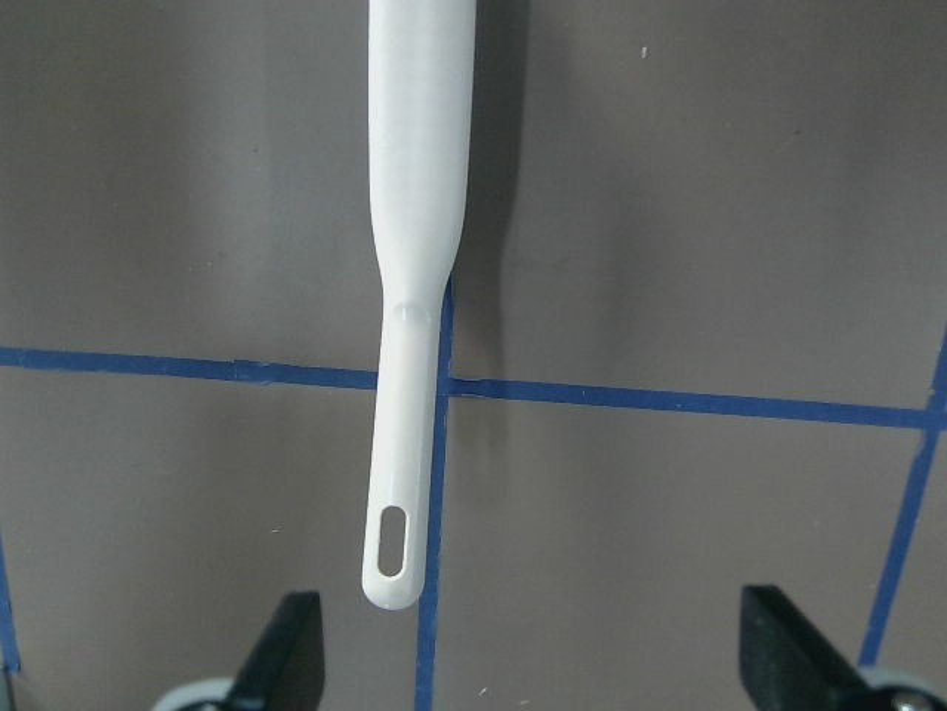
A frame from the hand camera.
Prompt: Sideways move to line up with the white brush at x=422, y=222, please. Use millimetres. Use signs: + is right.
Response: -33

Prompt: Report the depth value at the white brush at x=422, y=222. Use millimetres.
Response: 262

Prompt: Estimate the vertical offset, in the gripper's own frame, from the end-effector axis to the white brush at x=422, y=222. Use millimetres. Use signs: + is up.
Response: 100

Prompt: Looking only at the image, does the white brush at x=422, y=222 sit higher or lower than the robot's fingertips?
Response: higher

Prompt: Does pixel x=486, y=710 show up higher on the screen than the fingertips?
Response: no

